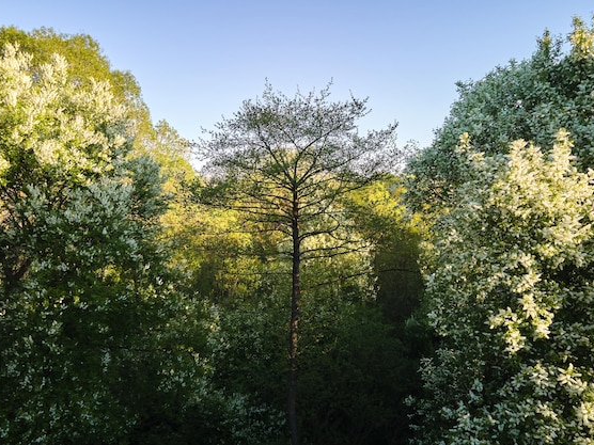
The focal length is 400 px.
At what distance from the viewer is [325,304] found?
23.8 m

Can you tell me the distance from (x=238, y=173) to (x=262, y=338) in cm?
1084

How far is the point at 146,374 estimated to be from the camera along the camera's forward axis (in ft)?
51.5

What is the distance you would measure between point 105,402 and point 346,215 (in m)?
11.0

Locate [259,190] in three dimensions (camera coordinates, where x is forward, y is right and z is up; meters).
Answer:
(16.44, -1.56, 1.32)

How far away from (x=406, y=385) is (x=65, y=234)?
60.8 feet

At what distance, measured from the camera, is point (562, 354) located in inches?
386

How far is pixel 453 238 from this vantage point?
1156cm

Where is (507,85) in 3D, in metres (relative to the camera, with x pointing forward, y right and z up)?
(14.62, 7.61, 4.94)

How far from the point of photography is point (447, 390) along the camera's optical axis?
16.5 metres

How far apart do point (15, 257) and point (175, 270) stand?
575 centimetres

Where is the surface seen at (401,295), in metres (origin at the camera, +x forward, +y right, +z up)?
(37.16, 9.59, -6.69)

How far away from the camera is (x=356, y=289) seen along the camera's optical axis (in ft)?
102

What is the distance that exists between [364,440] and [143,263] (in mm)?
16510

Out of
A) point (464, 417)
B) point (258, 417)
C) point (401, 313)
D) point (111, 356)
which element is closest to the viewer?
point (464, 417)

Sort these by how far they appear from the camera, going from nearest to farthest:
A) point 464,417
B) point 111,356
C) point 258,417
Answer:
1. point 464,417
2. point 111,356
3. point 258,417

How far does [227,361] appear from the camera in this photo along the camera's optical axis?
23.8 metres

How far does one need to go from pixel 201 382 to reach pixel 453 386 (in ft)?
30.9

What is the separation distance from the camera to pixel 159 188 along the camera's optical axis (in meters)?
18.1

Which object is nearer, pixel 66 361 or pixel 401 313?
pixel 66 361

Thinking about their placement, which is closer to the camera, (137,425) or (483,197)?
(483,197)

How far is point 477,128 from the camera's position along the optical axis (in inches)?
529

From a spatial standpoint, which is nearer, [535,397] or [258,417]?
[535,397]
